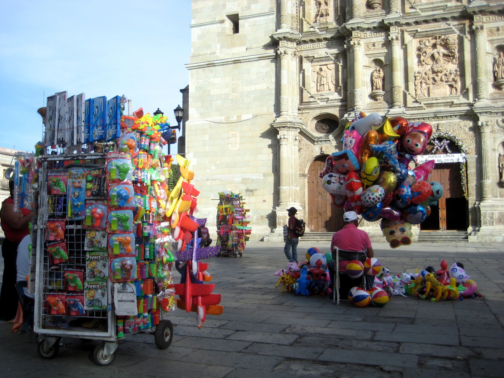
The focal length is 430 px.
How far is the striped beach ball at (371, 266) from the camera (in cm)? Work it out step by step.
Endpoints: (363, 266), (381, 266)
Physical span ≈ 30.0 cm
Span in pixels = 381 - 363 = 18 px
Depth = focal length × physical span / span in pixels = 430 × 30.0 / 18 = 716.7 cm
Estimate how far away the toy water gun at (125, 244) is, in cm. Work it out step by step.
Endpoints: (127, 236), (127, 252)
Physical span ≈ 16.5 cm
Span in pixels = 252 - 236 = 16 px
Depth = focal length × physical span / span in pixels = 430 × 16.5 / 16 = 443.4 cm
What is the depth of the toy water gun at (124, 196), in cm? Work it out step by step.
Endpoints: (121, 188), (129, 203)
Physical span ≈ 16.3 cm
Span in pixels = √((129 - 121)² + (203 - 188)²) = 17 px
Depth = focal length × physical span / span in pixels = 430 × 16.3 / 17 = 412.3 cm
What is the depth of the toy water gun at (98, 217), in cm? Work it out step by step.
Endpoints: (96, 207), (99, 227)
Physical span ≈ 19.5 cm
Span in pixels = √((99 - 96)² + (227 - 207)²) = 20 px
Depth = focal length × physical span / span in pixels = 430 × 19.5 / 20 = 419.2 cm
